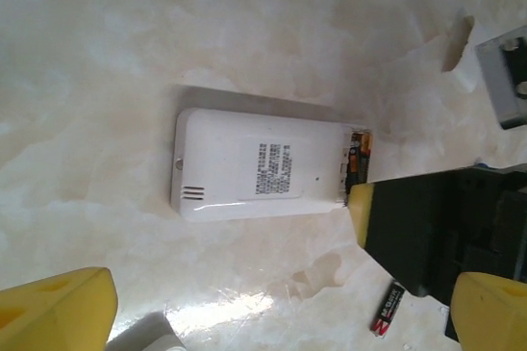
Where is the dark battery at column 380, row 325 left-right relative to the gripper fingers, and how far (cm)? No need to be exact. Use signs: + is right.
7

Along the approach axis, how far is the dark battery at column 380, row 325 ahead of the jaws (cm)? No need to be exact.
12

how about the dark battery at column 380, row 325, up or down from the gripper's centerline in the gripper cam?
down

